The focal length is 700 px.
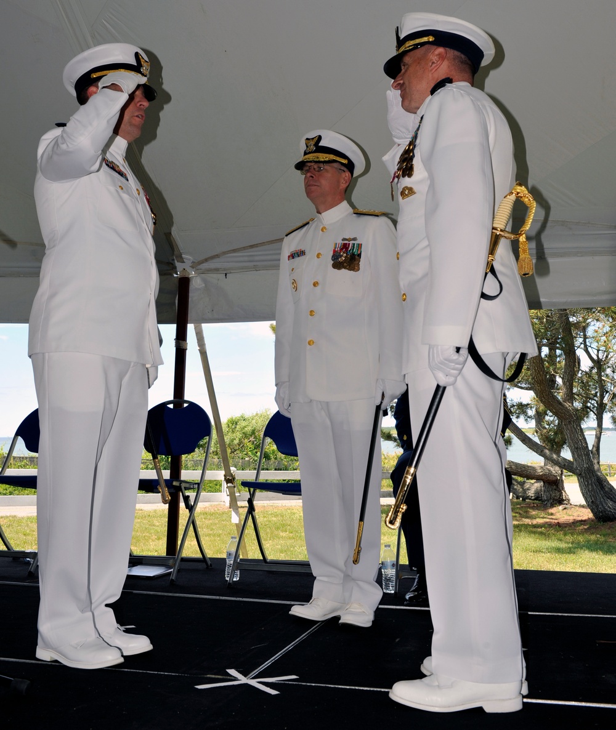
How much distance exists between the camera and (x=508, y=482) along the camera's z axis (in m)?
3.05

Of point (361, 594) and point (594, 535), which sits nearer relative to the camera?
point (361, 594)

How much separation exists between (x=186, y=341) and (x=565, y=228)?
2.55 m

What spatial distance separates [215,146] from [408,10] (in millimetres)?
1363

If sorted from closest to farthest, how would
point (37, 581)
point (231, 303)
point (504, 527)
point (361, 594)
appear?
point (504, 527) < point (361, 594) < point (37, 581) < point (231, 303)

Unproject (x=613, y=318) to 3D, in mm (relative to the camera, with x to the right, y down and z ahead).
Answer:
(4369, -664, 10008)

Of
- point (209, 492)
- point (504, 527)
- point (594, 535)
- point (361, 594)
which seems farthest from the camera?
point (209, 492)

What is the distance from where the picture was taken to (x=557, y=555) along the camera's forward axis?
30.4ft

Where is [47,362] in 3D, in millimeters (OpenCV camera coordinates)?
(-781, -8, 2102)

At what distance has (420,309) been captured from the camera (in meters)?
1.82

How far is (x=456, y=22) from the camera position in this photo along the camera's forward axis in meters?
1.82

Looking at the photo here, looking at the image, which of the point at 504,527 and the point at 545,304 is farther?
the point at 545,304

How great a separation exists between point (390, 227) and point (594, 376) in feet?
26.7

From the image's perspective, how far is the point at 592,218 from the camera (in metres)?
4.11

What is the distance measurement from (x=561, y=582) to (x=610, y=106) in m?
2.54

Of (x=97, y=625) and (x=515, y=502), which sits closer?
(x=97, y=625)

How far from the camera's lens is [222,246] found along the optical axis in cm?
469

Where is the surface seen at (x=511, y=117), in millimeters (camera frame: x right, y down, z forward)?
(1134, -1378, 3904)

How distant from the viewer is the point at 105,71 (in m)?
2.21

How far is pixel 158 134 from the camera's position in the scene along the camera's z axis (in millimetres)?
4250

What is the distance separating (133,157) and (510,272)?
319cm

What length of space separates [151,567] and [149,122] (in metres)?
2.66

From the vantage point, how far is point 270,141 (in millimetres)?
4230
